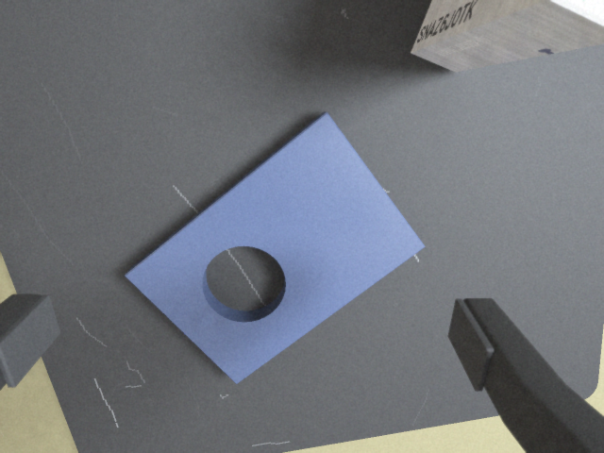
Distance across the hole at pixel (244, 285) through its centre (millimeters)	33
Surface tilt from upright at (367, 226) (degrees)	90
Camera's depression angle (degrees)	73
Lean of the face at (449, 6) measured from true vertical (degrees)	0
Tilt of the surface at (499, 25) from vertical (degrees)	0
